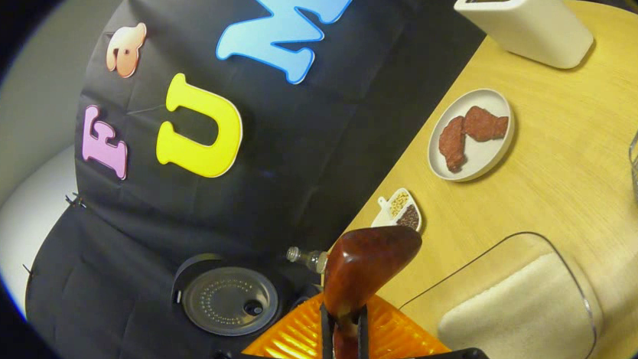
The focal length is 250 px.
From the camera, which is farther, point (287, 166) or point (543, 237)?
point (287, 166)

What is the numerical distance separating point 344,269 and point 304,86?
68.2 centimetres

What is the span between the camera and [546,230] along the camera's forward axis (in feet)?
0.657

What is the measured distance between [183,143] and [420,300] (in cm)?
85.6

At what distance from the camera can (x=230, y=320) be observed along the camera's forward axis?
43.2 centimetres

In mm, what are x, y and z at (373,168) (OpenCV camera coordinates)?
(175, -42, 779)

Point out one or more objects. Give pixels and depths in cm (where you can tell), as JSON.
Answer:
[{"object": "clear rice tray", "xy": [519, 313]}, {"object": "reddish-brown wooden spoon", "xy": [362, 263], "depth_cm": 8.1}]

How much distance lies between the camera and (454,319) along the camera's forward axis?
248 millimetres

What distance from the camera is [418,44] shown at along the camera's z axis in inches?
22.75

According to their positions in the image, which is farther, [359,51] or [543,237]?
[359,51]

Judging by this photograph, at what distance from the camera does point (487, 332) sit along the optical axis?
0.189m

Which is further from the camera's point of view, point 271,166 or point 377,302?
point 271,166

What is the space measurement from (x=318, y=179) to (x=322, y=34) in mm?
518

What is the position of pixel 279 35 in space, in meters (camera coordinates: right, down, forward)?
(-0.128, -0.474, 0.597)

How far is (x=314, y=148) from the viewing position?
0.758 m

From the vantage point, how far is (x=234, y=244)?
3.077 ft

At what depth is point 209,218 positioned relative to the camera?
0.890 metres

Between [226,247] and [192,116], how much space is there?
0.599 metres
